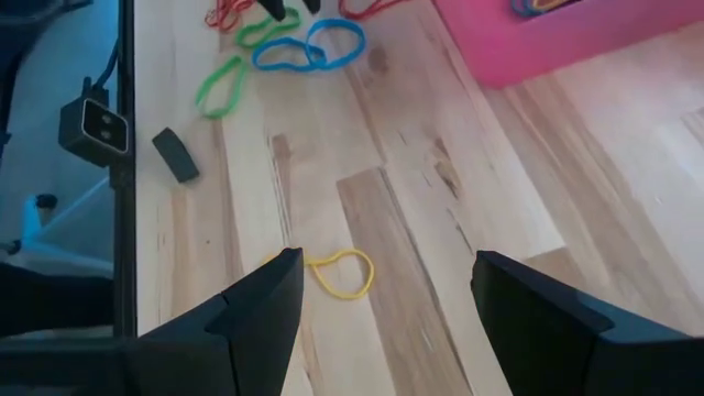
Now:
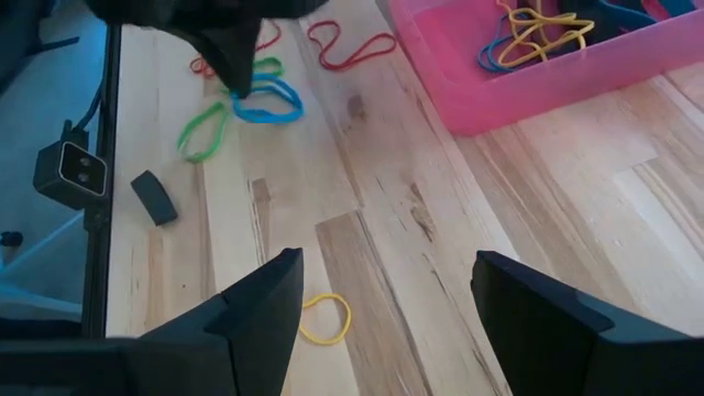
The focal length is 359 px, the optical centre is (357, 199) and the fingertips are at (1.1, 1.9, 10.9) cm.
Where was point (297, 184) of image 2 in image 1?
[318, 140]
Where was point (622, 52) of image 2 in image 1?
out of view
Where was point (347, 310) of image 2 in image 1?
[369, 265]
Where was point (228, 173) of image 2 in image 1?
[247, 129]
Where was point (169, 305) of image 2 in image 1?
[195, 260]
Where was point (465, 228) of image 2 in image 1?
[493, 183]
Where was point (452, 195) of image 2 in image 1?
[479, 150]
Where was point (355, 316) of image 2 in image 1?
[378, 271]
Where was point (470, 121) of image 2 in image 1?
[500, 72]
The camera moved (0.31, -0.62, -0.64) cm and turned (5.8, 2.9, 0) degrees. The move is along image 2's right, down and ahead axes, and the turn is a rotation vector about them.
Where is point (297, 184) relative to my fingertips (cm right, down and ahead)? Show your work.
Match in image 1: (318, 140)
Lens distortion: small
Corrected for the turn = (318, 140) rotated by (-5.8, -2.9, 0) degrees = (300, 177)
Shift in y = 177 - 184 = -7 px, too small to triangulate
Depth ≈ 30.9 cm
Right of the camera = (x - centre x) * depth / focal length = (297 - 357) * 30.9 / 359 = -5.2 cm
Down from the camera = (y - centre y) * depth / focal length = (184 - 199) * 30.9 / 359 = -1.3 cm
Offset = (right, down, depth) - fingertips = (-5.2, -1.3, 30.9) - (1.1, 1.9, 10.9) = (-6.3, -3.2, 20.0) cm
Is that point where the fingertips would close? no
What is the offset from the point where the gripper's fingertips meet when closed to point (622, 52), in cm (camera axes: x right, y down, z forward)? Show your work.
Match in image 1: out of view, so can't triangulate
Depth ≈ 25.0 cm
Right of the camera ≈ 18.6 cm
Down from the camera ≈ -10.4 cm
Offset = (right, down, depth) - fingertips = (18.6, -10.4, 25.0) - (1.1, 1.9, 10.9) = (17.5, -12.3, 14.1) cm
Is that point where the fingertips would close? no
